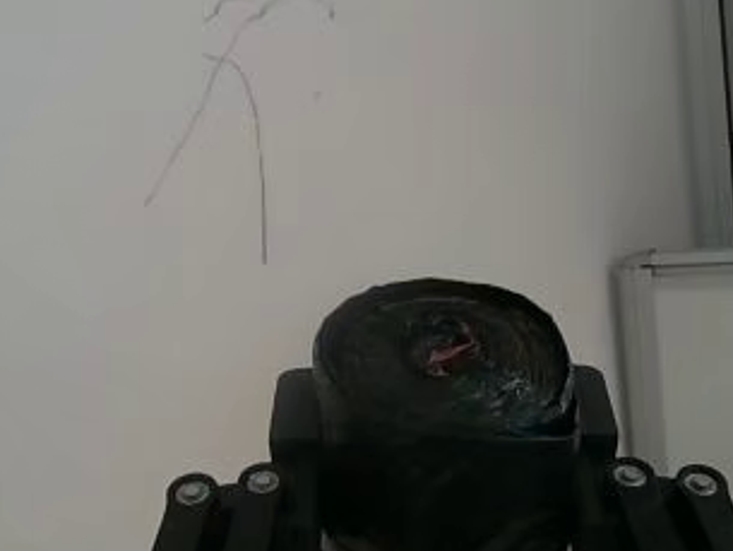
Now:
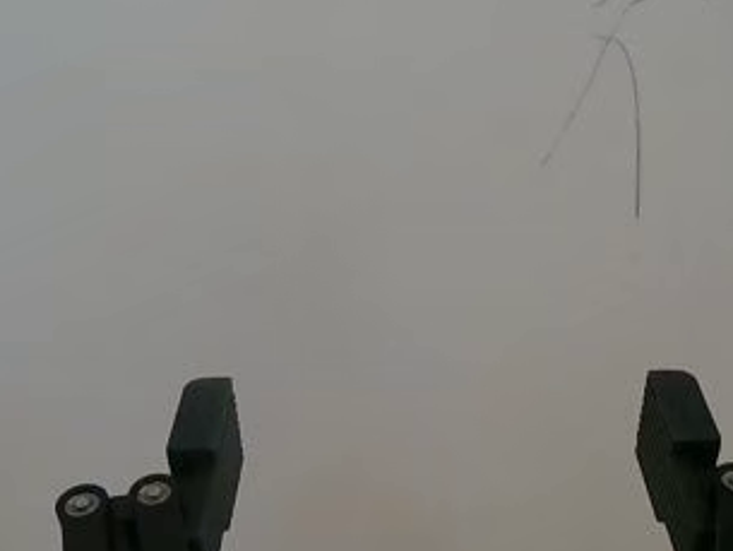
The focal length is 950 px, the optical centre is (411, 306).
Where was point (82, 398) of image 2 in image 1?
out of view
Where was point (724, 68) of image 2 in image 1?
[356, 96]
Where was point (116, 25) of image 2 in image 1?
out of view
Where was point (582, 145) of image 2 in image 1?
[193, 181]
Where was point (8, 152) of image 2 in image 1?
out of view
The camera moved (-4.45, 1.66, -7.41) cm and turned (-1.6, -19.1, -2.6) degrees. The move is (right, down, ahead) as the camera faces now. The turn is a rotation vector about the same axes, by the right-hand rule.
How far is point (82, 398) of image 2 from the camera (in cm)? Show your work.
Same point in image 1: out of view, so can't triangulate
Depth by eye ≈ 37.1 cm
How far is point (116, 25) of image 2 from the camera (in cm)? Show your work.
Same point in image 1: out of view, so can't triangulate
Depth by eye ≈ 36.7 cm
